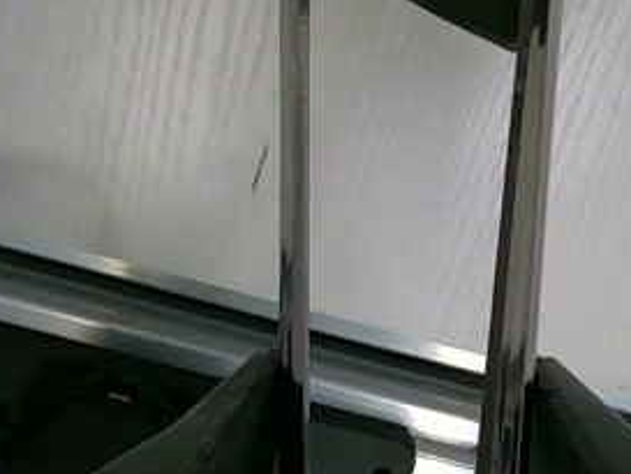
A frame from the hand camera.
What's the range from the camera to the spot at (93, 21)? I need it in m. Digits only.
0.27
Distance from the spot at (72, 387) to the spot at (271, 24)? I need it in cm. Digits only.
13
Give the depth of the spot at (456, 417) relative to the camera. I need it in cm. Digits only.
31
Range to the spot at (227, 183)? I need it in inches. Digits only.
11
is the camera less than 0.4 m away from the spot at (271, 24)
Yes.
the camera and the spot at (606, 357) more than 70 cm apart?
No.
